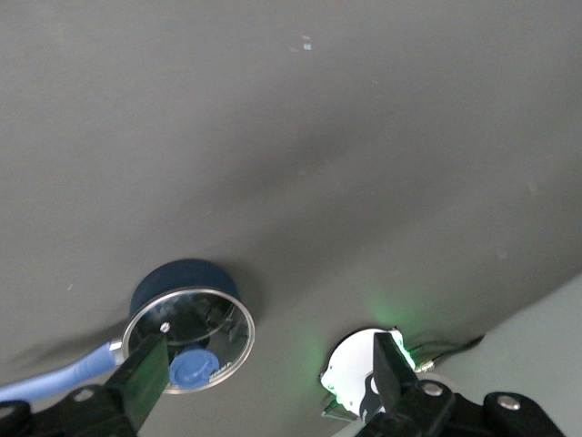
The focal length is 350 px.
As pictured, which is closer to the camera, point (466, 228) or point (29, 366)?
point (29, 366)

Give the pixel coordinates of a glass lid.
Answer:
[187,338]

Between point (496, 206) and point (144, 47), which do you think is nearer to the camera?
point (144, 47)

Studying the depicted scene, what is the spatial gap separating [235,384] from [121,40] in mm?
567

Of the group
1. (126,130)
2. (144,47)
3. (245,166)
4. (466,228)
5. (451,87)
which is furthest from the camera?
(466,228)

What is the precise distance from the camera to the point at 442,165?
23.23 inches

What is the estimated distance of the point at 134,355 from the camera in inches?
5.14

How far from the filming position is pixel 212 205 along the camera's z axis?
19.27 inches

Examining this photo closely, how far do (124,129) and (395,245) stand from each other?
463 millimetres

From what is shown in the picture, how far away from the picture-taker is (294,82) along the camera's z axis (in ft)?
1.501

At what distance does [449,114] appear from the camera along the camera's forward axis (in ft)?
1.819

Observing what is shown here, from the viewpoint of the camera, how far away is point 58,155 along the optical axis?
0.405m

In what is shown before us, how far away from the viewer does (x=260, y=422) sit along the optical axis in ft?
2.325

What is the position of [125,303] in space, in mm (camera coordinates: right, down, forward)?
(-243, 118, 508)

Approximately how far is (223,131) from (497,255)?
0.618 metres

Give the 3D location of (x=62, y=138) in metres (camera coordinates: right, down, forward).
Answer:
(-0.265, -0.095, 0.399)

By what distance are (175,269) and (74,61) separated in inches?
10.82

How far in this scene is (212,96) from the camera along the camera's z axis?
0.433 meters
